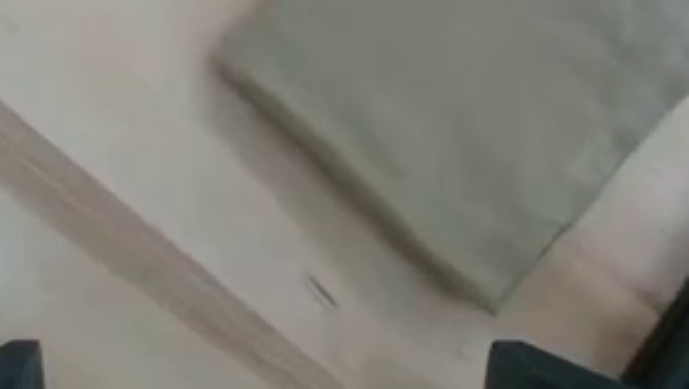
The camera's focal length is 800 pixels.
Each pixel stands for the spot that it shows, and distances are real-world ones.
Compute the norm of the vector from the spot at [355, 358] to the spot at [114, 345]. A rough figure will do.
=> 8 cm
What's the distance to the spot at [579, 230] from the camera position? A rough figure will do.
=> 29 cm
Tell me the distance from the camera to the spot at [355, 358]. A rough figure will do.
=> 26 cm
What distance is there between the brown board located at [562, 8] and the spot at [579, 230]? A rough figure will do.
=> 7 cm
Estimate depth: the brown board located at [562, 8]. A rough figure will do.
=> 29 cm
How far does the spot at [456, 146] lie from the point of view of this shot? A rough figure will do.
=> 26 cm
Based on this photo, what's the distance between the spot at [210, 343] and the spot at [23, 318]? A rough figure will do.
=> 6 cm
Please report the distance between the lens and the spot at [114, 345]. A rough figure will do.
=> 23 cm
